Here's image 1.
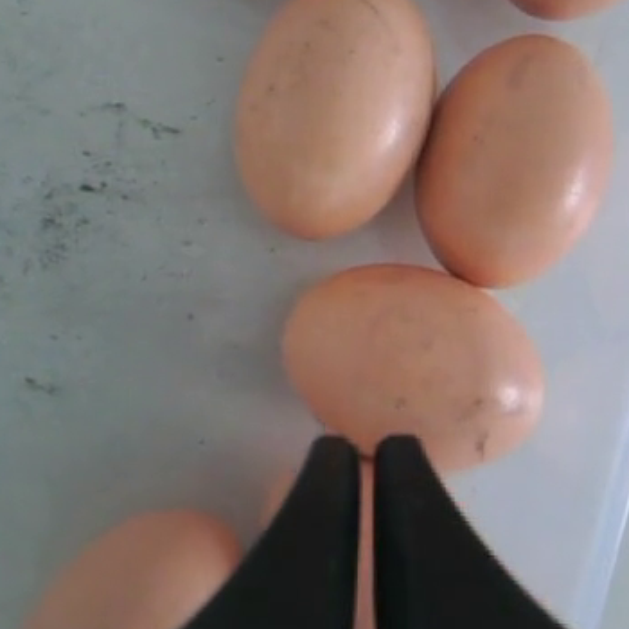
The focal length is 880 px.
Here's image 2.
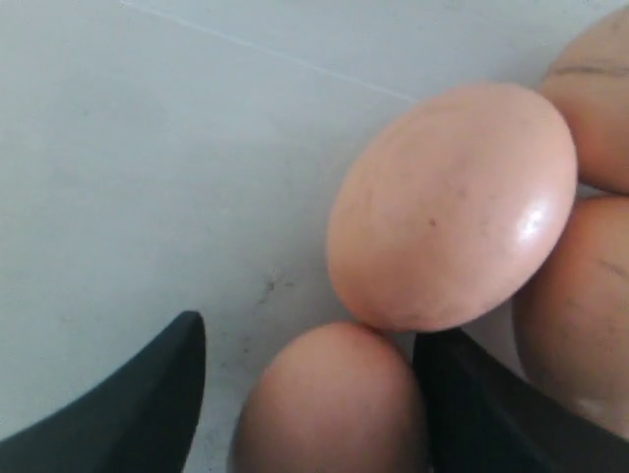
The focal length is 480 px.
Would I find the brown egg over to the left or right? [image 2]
right

